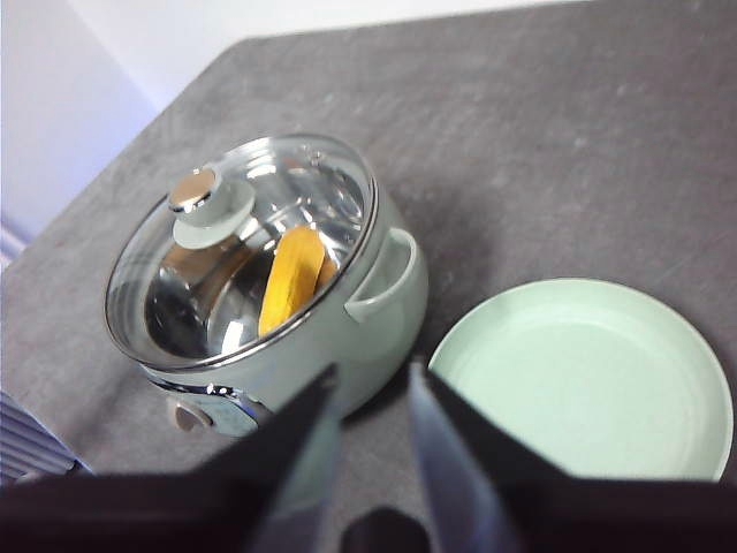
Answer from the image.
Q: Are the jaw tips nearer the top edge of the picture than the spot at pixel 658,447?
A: Yes.
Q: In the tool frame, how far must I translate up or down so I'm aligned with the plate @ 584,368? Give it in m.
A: 0.128 metres down.
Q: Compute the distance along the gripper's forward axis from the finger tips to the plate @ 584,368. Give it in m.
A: 0.214 metres.
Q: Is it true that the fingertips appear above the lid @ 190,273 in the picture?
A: No.
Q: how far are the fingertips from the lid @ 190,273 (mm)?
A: 402 millimetres.
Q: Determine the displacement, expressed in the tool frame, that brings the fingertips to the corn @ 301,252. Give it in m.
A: 0.068 metres left, 0.079 metres down, 0.330 metres forward.
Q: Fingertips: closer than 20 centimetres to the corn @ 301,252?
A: No.
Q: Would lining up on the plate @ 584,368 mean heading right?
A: Yes.
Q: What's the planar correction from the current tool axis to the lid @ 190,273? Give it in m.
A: 0.176 metres left, 0.105 metres down.
